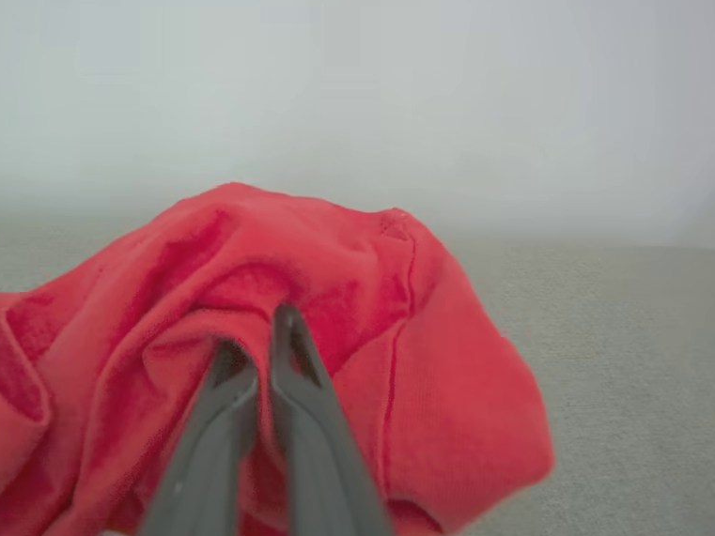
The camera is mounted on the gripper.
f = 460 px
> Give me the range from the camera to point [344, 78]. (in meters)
0.443 m
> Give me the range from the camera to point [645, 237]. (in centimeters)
74.2 cm
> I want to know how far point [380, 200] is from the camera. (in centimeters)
56.5 cm
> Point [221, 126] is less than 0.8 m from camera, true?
yes
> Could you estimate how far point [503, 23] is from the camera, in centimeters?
44.7 cm
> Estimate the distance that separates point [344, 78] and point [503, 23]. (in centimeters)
14.8 cm
